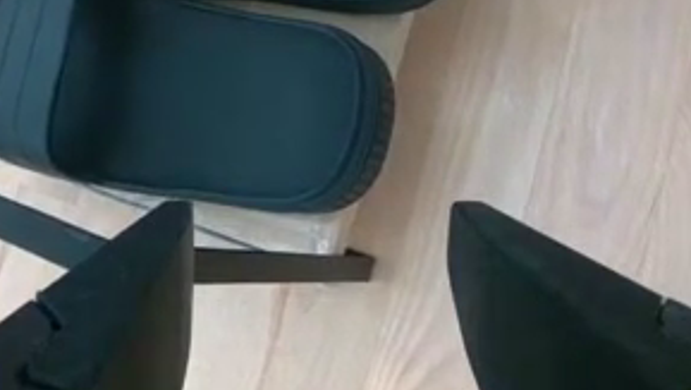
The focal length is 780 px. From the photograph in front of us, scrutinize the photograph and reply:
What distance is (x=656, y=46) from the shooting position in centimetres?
31.8

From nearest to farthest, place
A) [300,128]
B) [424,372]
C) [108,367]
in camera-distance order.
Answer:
[108,367] < [300,128] < [424,372]

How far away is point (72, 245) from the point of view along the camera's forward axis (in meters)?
0.193

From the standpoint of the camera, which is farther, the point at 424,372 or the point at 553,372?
the point at 424,372

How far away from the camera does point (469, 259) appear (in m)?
0.101

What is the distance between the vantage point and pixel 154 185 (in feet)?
1.035

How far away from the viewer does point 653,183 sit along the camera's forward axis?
0.313m

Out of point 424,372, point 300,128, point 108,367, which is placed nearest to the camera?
point 108,367

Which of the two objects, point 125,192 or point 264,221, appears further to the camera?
point 125,192

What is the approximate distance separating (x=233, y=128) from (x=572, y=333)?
23.6 cm

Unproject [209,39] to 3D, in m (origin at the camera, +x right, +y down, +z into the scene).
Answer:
(-0.057, -0.064, 0.312)

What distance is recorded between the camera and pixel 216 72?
0.308m

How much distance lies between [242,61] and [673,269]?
7.11 inches

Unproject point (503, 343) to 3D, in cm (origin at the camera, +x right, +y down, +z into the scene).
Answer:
(1.8, 1.7, 9.4)

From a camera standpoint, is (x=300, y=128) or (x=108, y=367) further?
(x=300, y=128)

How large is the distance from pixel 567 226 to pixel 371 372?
103 millimetres

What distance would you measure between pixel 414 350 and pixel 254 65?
0.452ft

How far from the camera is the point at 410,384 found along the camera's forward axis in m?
0.339

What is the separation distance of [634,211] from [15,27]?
266mm

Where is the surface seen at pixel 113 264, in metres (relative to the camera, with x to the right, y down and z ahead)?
(-0.025, 0.007, 0.082)

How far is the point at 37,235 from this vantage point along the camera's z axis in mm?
198

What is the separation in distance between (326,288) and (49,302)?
28.8 cm

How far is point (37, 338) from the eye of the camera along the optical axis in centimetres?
6.6
